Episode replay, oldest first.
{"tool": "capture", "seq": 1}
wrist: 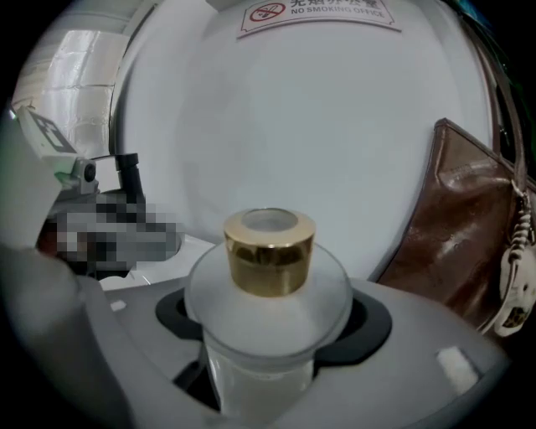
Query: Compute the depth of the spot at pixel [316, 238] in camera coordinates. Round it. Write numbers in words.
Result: Sixteen centimetres
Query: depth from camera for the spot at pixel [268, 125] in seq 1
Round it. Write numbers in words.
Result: Fourteen centimetres
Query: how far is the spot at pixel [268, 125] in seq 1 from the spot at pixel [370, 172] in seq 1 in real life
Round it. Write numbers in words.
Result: Thirteen centimetres
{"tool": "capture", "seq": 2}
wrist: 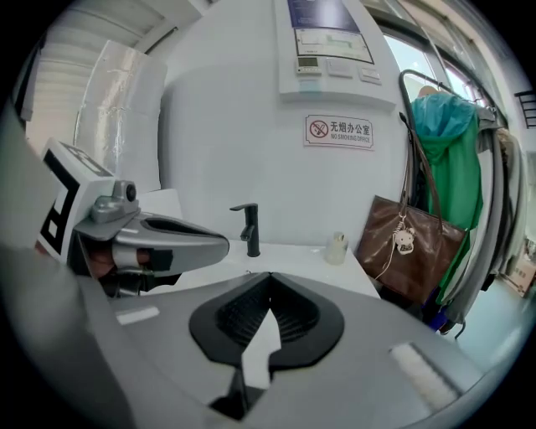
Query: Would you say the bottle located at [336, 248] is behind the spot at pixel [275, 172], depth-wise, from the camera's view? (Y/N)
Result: N
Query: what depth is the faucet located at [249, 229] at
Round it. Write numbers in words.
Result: Thirty-four centimetres
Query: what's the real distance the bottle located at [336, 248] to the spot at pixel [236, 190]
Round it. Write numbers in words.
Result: Forty centimetres
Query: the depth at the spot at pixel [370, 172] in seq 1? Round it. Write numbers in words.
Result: Eleven centimetres
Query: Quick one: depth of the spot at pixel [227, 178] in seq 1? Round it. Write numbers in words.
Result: Eighteen centimetres
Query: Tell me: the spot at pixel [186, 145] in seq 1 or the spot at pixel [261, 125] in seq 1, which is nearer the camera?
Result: The spot at pixel [261, 125] in seq 1
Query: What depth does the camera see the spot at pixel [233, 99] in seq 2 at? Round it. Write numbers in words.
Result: Thirty-nine centimetres
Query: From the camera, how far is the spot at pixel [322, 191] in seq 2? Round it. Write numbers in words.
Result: Forty-one centimetres
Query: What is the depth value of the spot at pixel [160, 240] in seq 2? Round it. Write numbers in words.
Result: Eight centimetres
